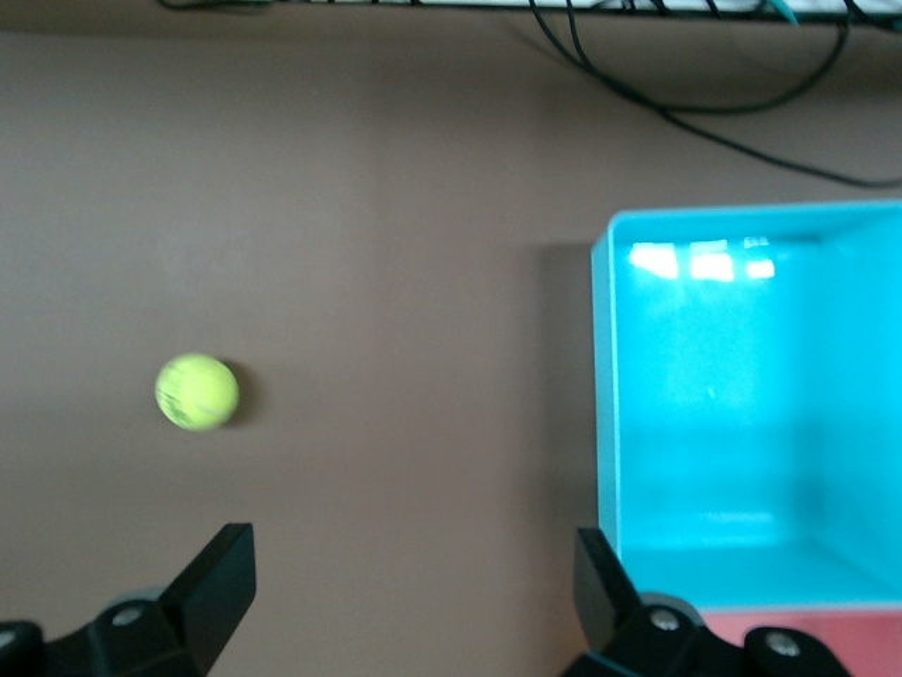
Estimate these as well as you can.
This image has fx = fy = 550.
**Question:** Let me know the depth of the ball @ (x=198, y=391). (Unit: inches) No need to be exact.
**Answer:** ~18 inches

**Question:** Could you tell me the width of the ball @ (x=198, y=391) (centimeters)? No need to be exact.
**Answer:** ~7 centimeters

